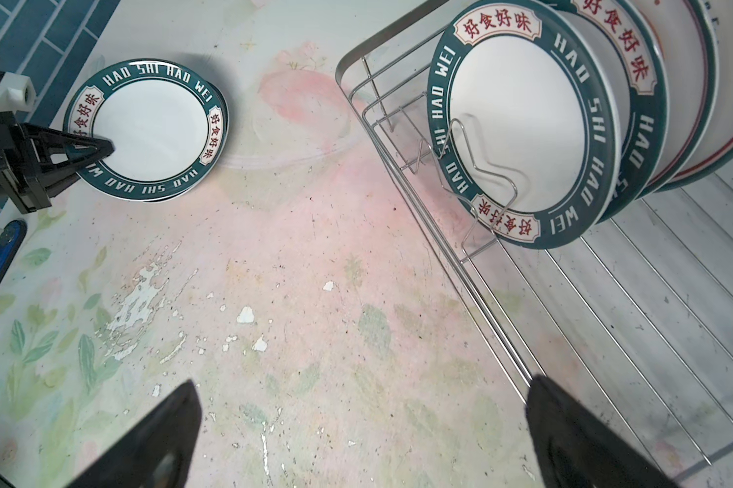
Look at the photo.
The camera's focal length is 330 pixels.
Operator: If someone accidentally deleted half the image and the part of the dish rack @ (667, 314) vanished, which half went, left or right?
Options: left | right
Robot: right
Operator: If the round white ceramic plate @ (516, 83) were pushed sideways toward the image's middle, would it go right or left?
Options: left | right
Robot: left
